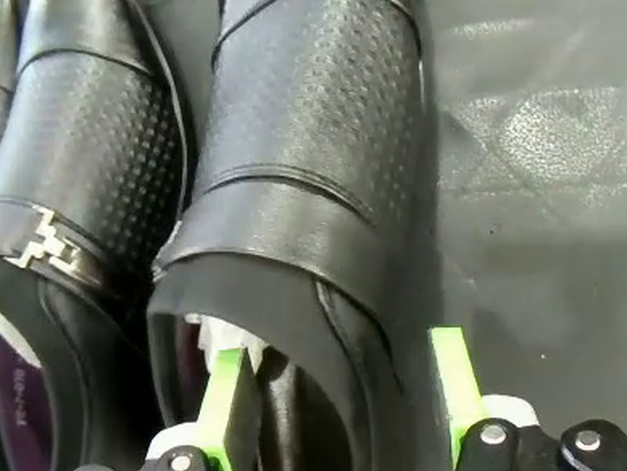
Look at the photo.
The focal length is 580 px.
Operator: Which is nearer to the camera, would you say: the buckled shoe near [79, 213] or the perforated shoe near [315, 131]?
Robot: perforated shoe
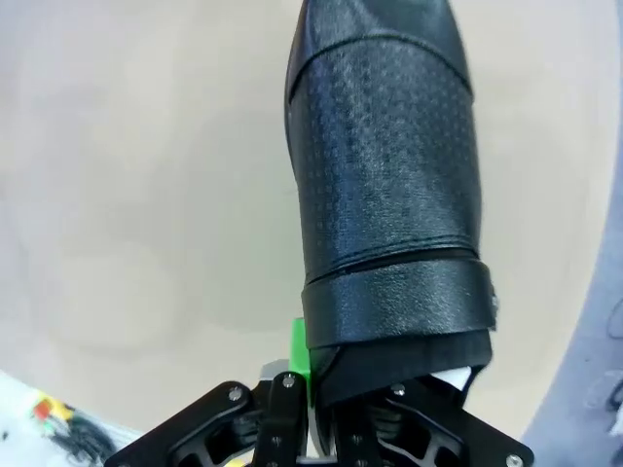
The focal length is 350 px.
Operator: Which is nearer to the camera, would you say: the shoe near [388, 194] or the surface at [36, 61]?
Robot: shoe near [388, 194]
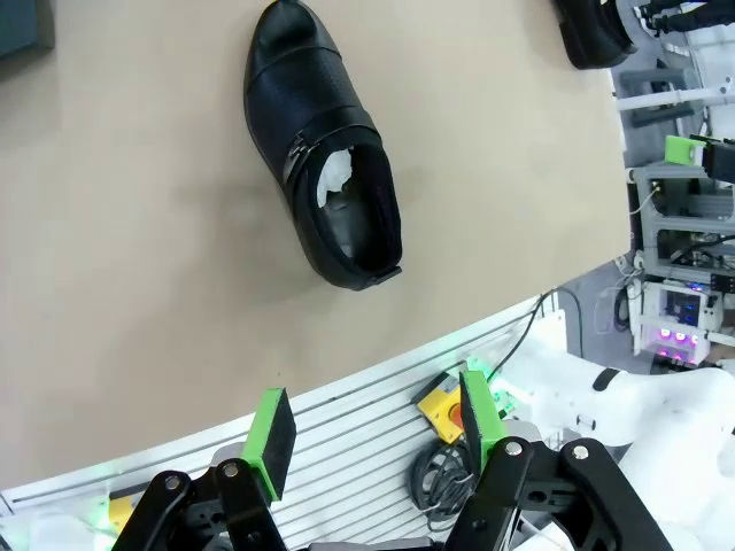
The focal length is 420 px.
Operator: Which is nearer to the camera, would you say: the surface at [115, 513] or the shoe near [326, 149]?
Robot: shoe near [326, 149]
